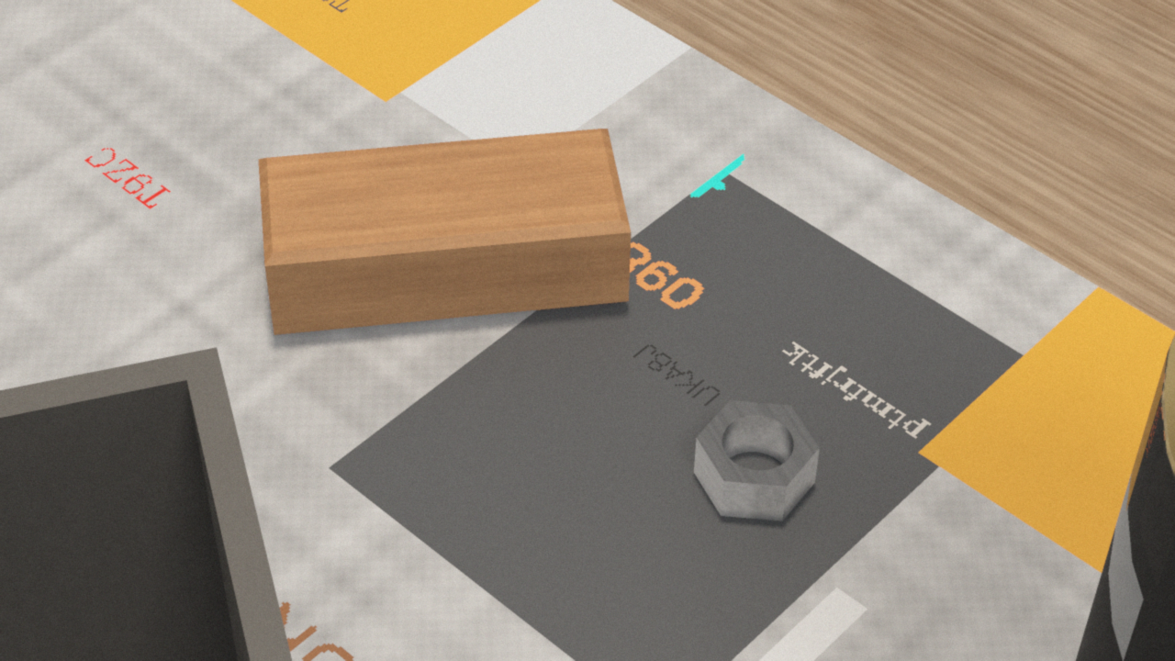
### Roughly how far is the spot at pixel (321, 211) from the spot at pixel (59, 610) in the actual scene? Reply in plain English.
Somewhere around 9.7 cm.

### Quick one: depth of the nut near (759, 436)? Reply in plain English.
The nut near (759, 436) sits about 34.0 cm away.

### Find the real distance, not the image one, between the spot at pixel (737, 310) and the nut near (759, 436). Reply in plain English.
Best guess: 3.0 cm.

